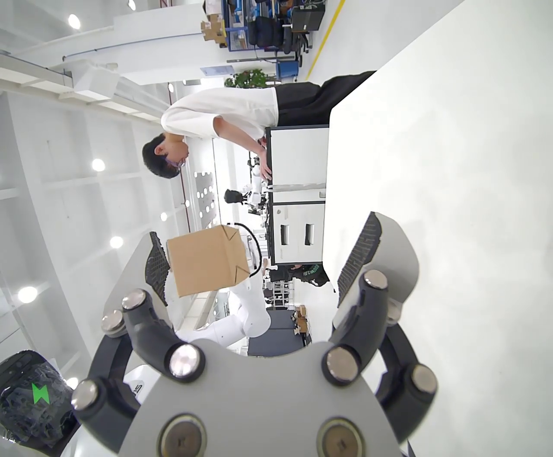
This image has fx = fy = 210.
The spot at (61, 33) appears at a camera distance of 428 cm.
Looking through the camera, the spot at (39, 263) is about 498 cm away.
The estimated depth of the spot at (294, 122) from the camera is 103 cm.
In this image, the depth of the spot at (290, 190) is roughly 101 cm.
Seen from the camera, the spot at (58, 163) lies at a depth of 526 cm.
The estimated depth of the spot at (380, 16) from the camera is 136 cm.
